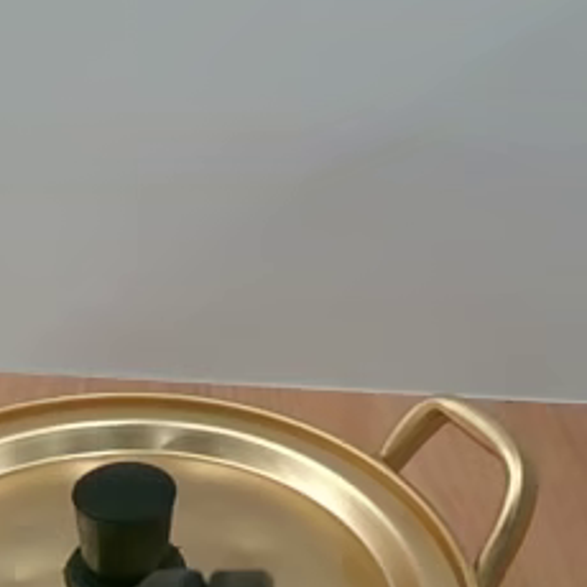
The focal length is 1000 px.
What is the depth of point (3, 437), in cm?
25.9
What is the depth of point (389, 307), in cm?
43.2
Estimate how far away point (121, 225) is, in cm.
40.9
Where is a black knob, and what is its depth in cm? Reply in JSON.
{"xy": [123, 501], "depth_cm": 20.6}
